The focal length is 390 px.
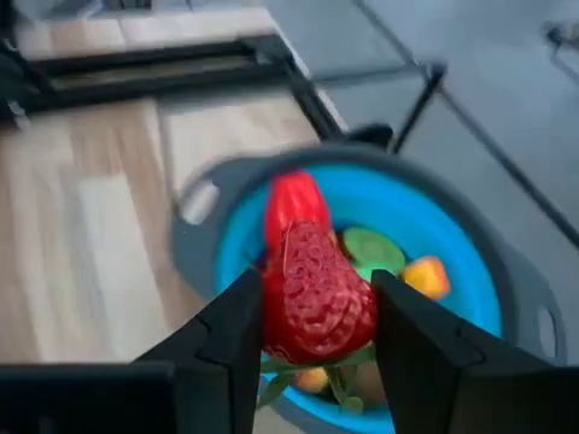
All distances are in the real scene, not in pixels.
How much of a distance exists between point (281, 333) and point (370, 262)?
20.7 cm

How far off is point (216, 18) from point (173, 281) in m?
0.410

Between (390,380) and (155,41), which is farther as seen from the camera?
(155,41)

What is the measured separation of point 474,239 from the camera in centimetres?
27.4

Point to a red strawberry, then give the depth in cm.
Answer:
(309, 300), 8.6 cm

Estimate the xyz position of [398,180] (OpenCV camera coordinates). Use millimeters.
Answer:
(82, -28, 297)

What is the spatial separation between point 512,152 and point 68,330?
2.081 meters

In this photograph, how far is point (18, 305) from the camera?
0.306 meters

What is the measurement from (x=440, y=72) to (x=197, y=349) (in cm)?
29.3

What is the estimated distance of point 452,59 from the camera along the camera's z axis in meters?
2.286

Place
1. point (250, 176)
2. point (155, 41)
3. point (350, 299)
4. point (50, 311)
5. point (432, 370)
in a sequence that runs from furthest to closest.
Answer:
point (155, 41) > point (50, 311) > point (250, 176) > point (350, 299) > point (432, 370)

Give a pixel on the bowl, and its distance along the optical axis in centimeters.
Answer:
(473, 241), 27.4 centimeters

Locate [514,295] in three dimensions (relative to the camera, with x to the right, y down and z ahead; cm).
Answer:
(13.8, 4.9, 24.3)

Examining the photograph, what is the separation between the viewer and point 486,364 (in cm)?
5.9

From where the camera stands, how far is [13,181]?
0.368 metres

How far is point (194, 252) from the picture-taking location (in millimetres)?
218

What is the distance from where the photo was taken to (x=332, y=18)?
229.7 cm

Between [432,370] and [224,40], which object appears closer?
[432,370]

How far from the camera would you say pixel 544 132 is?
6.762ft
